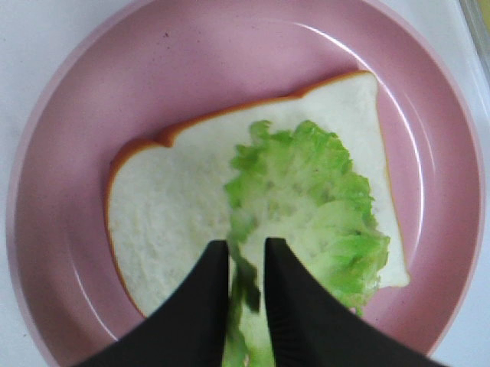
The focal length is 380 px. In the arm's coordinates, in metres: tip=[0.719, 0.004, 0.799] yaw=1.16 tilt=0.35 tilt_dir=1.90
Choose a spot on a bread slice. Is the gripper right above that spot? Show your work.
Bread slice: at (168, 206)
Where the gripper would land: (218, 231)
Offset right in the image ≈ -0.020 m
Offset up in the image ≈ 0.011 m
Image right, in the arm's axes = (cos(yaw), sin(yaw)) = (cos(1.16), sin(1.16)) = (0.399, 0.917)
Image up, in the arm's axes = (-sin(yaw), cos(yaw)) = (-0.917, 0.399)
Move = offset right * image right + offset up * image up = -0.020 * (0.399, 0.917) + 0.011 * (-0.917, 0.399) = (-0.018, -0.014) m
Target = tip + move = (0.719, 0.004) + (-0.018, -0.014) = (0.701, -0.010) m
Length of the move = sqrt((-0.018)^2 + (-0.014)^2) = 0.023 m
Lined up (within 0.02 m)? 0.023 >= 0.02, so no
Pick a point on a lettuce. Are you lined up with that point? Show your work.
Lettuce: at (306, 199)
Where the gripper would land: (218, 231)
Offset right in the image ≈ 0.037 m
Offset up in the image ≈ 0.013 m
Image right, in the arm's axes = (cos(yaw), sin(yaw)) = (cos(1.16), sin(1.16)) = (0.399, 0.917)
Image up, in the arm's axes = (-sin(yaw), cos(yaw)) = (-0.917, 0.399)
Move = offset right * image right + offset up * image up = 0.037 * (0.399, 0.917) + 0.013 * (-0.917, 0.399) = (0.003, 0.039) m
Target = tip + move = (0.719, 0.004) + (0.003, 0.039) = (0.722, 0.043) m
Length of the move = sqrt(0.003^2 + 0.039^2) = 0.039 m
Lined up (within 0.02 m)? 0.039 >= 0.02, so no
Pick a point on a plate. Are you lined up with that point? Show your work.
Plate: at (69, 153)
Where the gripper would land: (218, 231)
Offset right in the image ≈ -0.058 m
Offset up in the image ≈ 0.031 m
Image right, in the arm's axes = (cos(yaw), sin(yaw)) = (cos(1.16), sin(1.16)) = (0.399, 0.917)
Image up, in the arm's axes = (-sin(yaw), cos(yaw)) = (-0.917, 0.399)
Move = offset right * image right + offset up * image up = -0.058 * (0.399, 0.917) + 0.031 * (-0.917, 0.399) = (-0.052, -0.041) m
Target = tip + move = (0.719, 0.004) + (-0.052, -0.041) = (0.667, -0.037) m
Length of the move = sqrt((-0.052)^2 + (-0.041)^2) = 0.066 m
Lined up (within 0.02 m)? 0.066 >= 0.02, so no
